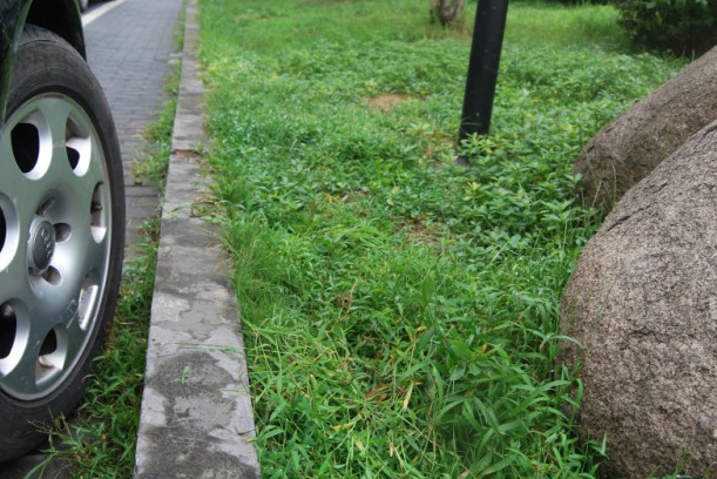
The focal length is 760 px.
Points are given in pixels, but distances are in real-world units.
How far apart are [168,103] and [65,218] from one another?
158 inches

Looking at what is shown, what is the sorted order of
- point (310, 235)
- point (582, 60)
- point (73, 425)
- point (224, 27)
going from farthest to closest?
1. point (224, 27)
2. point (582, 60)
3. point (310, 235)
4. point (73, 425)

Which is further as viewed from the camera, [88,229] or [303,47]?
[303,47]

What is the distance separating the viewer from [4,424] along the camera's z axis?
5.93 ft

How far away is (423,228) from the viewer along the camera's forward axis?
11.3 ft

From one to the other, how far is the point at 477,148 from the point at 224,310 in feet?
6.99

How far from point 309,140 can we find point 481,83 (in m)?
1.09

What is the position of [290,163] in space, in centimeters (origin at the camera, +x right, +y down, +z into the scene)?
(-37, -42, 414)

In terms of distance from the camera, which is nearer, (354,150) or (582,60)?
(354,150)

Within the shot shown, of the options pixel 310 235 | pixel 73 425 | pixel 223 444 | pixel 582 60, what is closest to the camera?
pixel 223 444

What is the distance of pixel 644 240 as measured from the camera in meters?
2.10

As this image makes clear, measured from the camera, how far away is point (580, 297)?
84.7 inches

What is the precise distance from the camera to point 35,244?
6.32ft

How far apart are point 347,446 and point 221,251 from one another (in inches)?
49.8

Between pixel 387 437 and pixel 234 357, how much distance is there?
557 millimetres

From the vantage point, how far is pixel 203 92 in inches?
234

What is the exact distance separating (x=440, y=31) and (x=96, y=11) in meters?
6.84

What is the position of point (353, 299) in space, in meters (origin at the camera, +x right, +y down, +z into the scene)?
(-0.02, 0.21, 2.61)

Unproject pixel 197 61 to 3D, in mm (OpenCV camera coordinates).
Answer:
(-1618, -1789, 7553)

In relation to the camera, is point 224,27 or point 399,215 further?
point 224,27

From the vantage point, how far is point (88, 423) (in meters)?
2.24

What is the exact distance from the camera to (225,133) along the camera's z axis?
15.1ft

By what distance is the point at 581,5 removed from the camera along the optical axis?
47.7 feet
